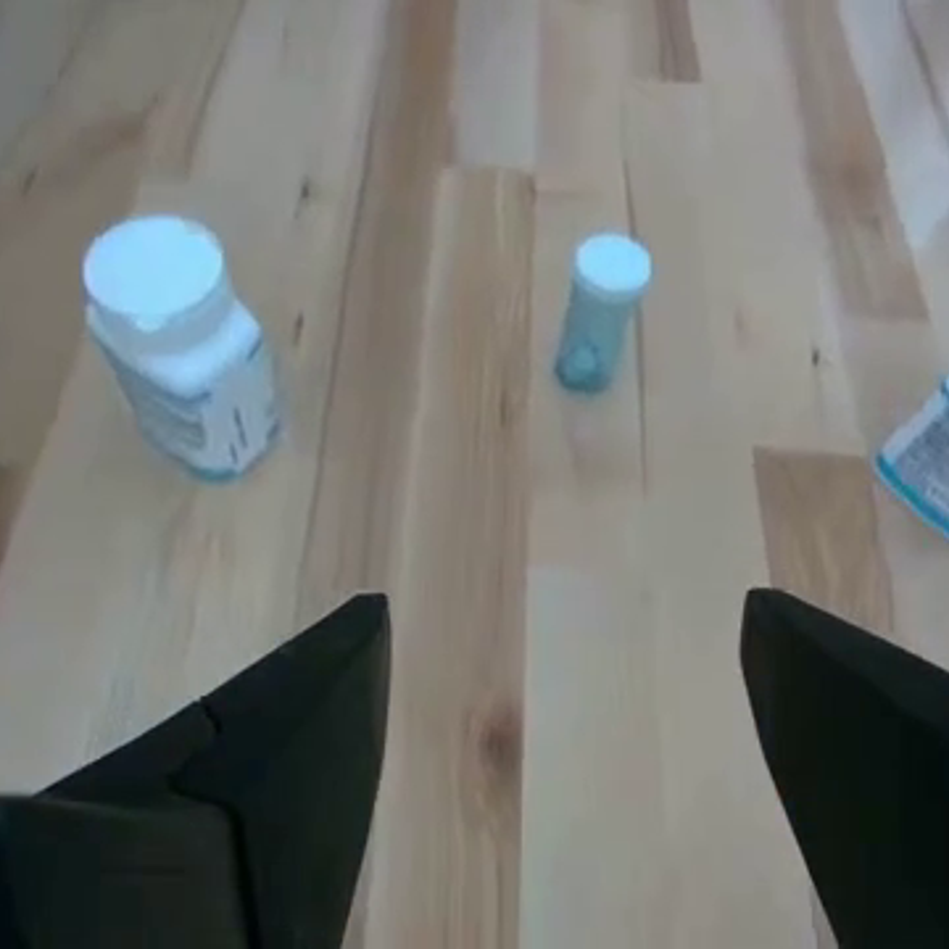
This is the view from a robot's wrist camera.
Question: Would telling the robot to swing its gripper leftward in the camera frame send it away from it or toward it, with respect to the white cap @ <154, 267>?
Answer: toward it

Question: Starting at the middle of the photo, does the path to the white cap @ <154, 267> head away from or towards the right border?
Answer: away from

